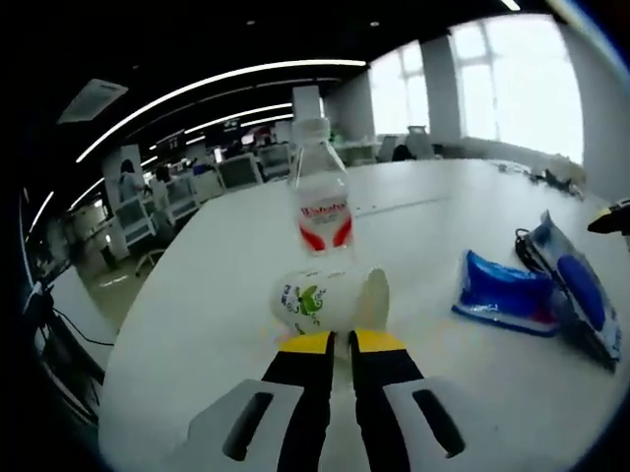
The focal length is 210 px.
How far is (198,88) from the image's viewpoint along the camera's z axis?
109.10 inches

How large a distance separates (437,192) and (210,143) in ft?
10.406

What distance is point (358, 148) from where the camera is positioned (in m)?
3.249

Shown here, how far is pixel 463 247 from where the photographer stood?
27.3 cm

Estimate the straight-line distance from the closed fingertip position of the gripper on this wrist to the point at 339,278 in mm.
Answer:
29

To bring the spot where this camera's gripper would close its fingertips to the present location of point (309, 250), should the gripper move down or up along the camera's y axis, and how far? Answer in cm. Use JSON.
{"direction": "up", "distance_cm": 4.4}

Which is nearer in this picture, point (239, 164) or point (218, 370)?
point (218, 370)

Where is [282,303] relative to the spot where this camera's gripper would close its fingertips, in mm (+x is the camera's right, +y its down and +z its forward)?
(-35, -9, 12)

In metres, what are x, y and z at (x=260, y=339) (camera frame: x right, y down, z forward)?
(-0.074, 0.094, 0.177)

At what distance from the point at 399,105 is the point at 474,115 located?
1653 millimetres

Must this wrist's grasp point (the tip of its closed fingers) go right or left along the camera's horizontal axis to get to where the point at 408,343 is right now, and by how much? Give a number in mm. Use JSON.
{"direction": "right", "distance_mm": 64}

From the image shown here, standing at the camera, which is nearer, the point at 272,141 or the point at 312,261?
the point at 312,261

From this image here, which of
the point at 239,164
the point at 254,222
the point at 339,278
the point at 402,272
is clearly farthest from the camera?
the point at 239,164

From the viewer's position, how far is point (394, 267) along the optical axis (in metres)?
0.255

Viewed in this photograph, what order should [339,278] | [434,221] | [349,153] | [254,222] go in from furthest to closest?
[349,153], [254,222], [434,221], [339,278]

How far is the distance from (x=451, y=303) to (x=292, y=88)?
611.3cm

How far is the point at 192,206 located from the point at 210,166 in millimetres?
2713

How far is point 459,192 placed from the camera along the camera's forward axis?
510 millimetres

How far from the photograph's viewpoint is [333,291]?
0.123 meters

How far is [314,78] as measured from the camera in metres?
4.036

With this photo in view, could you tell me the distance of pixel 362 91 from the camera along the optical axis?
3.909 meters

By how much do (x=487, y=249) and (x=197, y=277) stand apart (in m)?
0.459

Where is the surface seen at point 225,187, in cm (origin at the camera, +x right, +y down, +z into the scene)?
(-111.0, -55.4, 182.0)

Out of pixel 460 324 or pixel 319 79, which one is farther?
pixel 319 79

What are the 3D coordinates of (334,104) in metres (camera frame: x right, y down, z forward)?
(-0.092, -4.229, 5.388)

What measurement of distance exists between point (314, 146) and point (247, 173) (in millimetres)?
1888

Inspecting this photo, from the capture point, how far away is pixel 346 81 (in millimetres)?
4319
